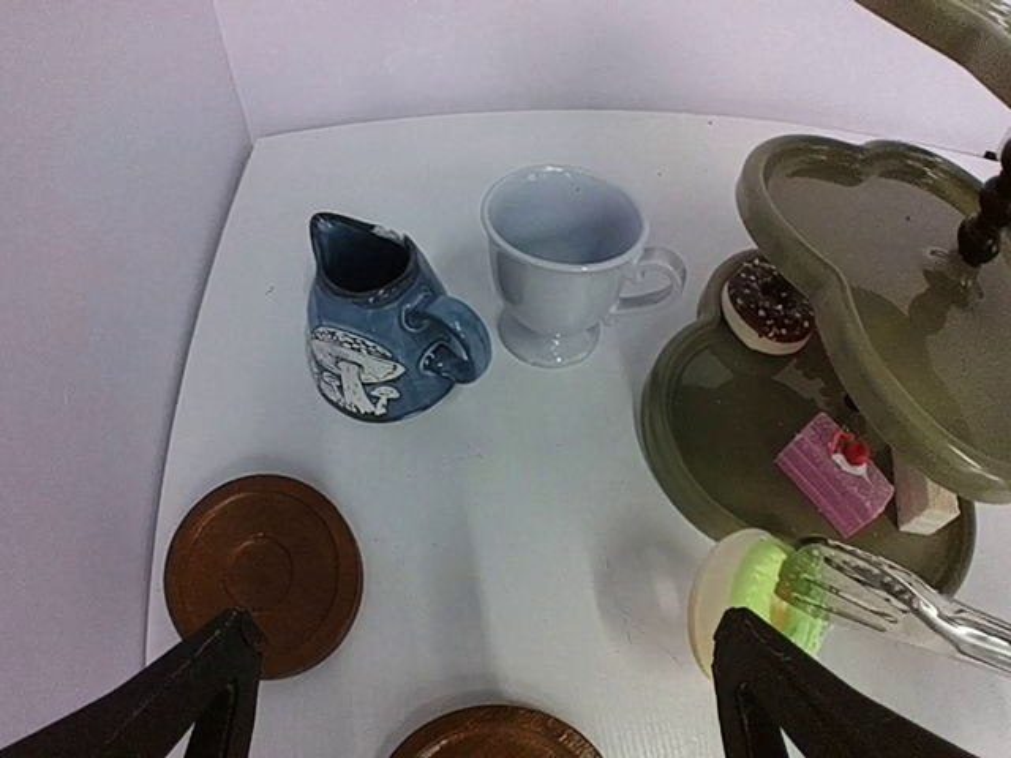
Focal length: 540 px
After a quarter turn to the right, which edge would the pink layered cake be closer to, the bottom or top? Return JSON.
=> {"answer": "bottom"}
If I poke the pink layered cake on its right side, will it slide toward the centre of the photo? Return JSON.
=> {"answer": "yes"}
If you stood where the camera is, facing the same way, which way, left or right, would you turn your head to look straight at the tray seen at column 724, row 406? Return JSON.
=> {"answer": "right"}
